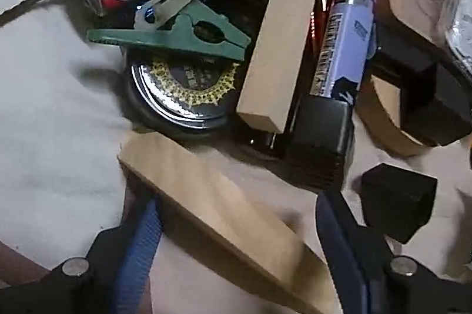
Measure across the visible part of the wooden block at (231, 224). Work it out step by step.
True size ≈ 1.6 cm
Endpoints: (217, 241), (252, 200)
Size in pixels = √((252 - 217)² + (241 - 200)²) = 54 px
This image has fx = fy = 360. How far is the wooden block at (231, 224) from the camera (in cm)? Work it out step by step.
Distance = focal length · true size / size in pixels = 360 · 1.6 / 54 = 10.7 cm
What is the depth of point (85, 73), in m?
0.116
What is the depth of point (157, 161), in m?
0.111
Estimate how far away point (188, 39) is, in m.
0.112
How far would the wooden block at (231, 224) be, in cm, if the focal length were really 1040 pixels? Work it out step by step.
Distance = focal length · true size / size in pixels = 1040 · 1.6 / 54 = 30.8 cm
